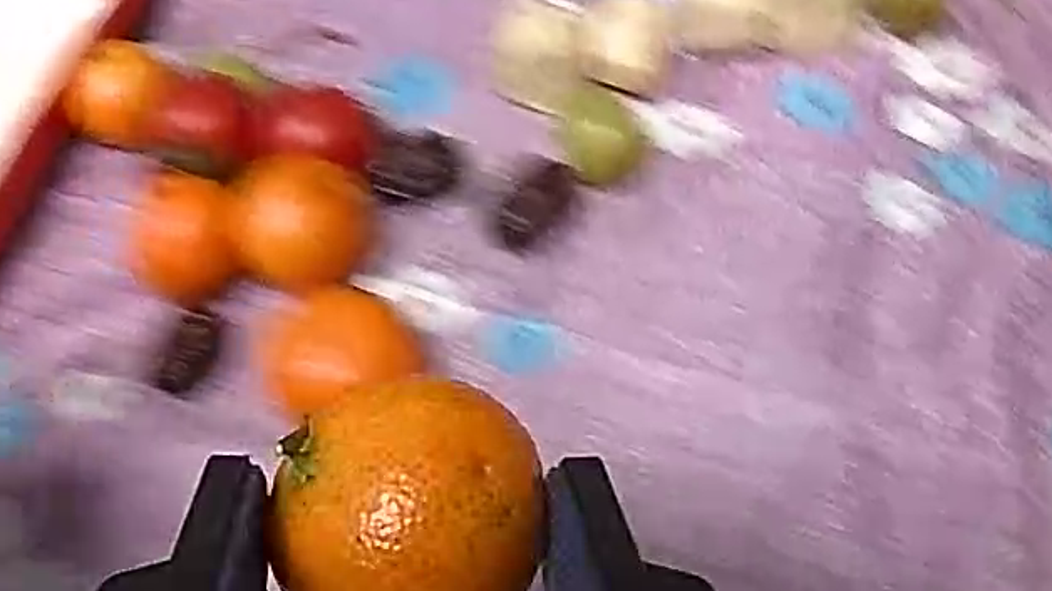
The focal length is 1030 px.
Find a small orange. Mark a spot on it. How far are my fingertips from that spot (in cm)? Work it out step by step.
Where the fingertips would meet: pixel (406, 506), depth: about 12.9 cm
Small orange: pixel (402, 516), depth: about 11.0 cm
Forward = object depth - fingertip depth = 11.0 - 12.9 = -1.9 cm
Right of the fingertips: about -0.1 cm
Down from the fingertips: about -0.4 cm
Straight-line distance = sqrt(forward^2 + right^2 + down^2) = sqrt((-1.9)^2 + (-0.1)^2 + (-0.4)^2) = 1.9 cm
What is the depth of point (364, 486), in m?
0.112
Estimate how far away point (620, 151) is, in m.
0.271
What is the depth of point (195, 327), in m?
0.264
